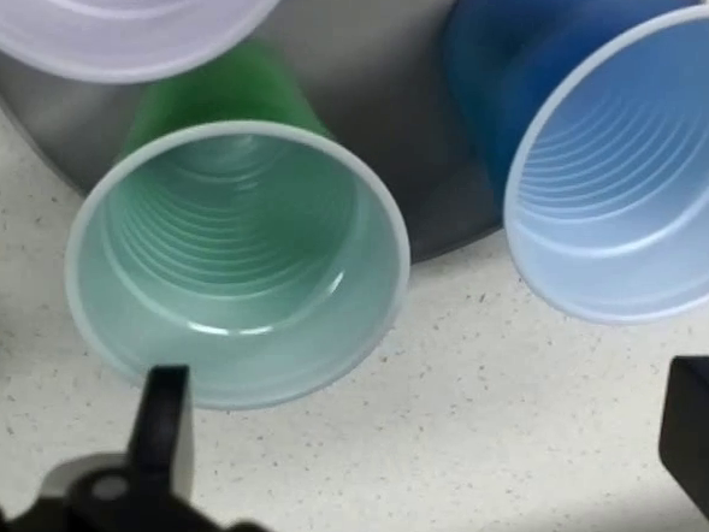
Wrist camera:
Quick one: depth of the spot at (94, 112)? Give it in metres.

0.319 m

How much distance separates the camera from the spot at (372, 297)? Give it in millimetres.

256 mm

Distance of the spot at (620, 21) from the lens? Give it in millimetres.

228 mm

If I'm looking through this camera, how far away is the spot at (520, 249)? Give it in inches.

9.7 in

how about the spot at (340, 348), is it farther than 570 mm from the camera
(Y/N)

N

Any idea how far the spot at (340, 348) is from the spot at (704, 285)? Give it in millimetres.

110 mm

